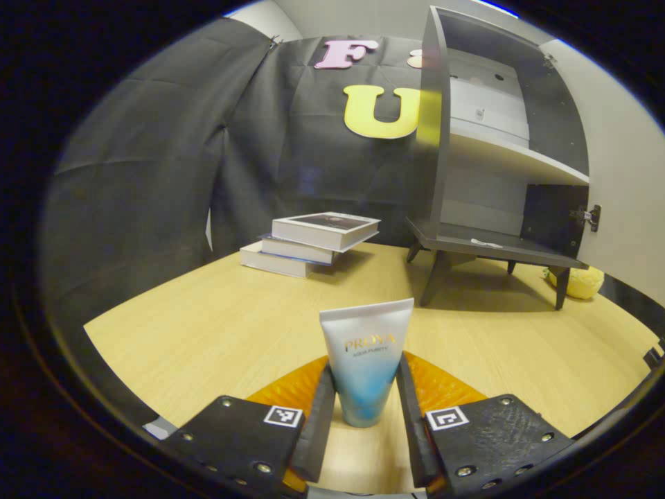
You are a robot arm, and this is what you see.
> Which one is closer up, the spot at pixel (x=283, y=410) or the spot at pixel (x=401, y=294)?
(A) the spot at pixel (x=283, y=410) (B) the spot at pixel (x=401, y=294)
A
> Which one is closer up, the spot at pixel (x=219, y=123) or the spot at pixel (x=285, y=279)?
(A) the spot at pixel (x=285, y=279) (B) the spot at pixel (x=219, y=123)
A
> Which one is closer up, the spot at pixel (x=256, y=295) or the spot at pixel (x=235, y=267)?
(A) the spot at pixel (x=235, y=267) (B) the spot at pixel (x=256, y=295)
B
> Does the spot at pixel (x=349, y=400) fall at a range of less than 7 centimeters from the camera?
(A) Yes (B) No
B
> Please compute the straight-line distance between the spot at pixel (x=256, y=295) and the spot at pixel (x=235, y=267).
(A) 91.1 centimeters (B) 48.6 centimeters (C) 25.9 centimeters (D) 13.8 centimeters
D
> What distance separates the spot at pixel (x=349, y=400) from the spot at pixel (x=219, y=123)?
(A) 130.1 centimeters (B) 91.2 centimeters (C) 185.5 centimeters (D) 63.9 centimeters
B
